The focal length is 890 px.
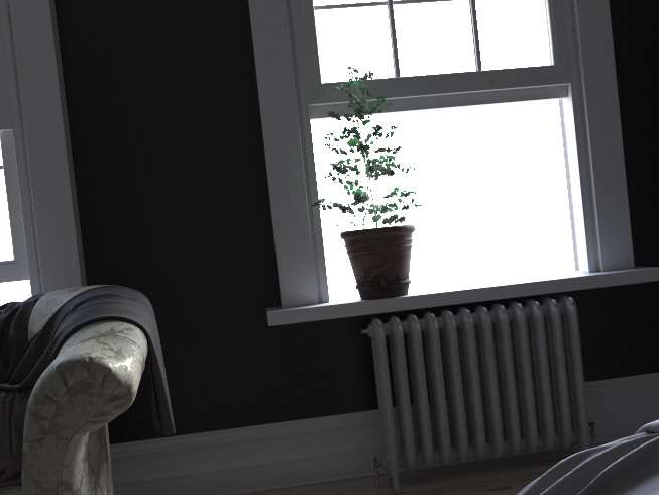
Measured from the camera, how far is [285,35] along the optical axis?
4434mm

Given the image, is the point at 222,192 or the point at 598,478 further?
the point at 222,192

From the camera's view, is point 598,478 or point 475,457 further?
point 475,457

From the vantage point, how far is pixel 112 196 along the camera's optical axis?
4.51m

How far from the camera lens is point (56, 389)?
9.27 ft

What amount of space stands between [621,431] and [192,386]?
7.42ft

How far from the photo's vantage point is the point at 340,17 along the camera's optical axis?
178 inches

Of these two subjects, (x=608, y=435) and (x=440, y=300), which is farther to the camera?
(x=608, y=435)

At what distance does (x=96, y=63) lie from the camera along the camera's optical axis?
4497 millimetres

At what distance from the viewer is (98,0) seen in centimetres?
450

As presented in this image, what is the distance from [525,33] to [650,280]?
55.7 inches

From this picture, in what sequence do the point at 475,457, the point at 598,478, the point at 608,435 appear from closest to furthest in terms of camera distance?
the point at 598,478
the point at 475,457
the point at 608,435

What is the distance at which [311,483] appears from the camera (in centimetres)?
454

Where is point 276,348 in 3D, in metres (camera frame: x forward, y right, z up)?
(4.57, -0.27, -0.51)

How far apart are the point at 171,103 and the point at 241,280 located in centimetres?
95

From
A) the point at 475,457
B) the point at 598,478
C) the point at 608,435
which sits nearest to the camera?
the point at 598,478

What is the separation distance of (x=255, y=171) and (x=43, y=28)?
119cm

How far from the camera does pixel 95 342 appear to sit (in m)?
3.00

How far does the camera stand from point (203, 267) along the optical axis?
4.54 meters

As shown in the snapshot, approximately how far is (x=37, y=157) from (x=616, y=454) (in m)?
3.20

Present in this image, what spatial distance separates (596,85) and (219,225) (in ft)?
6.78

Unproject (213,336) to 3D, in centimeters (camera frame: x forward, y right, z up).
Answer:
(454, -58, -45)

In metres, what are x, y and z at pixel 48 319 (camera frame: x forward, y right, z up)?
(3.52, -1.08, -0.28)
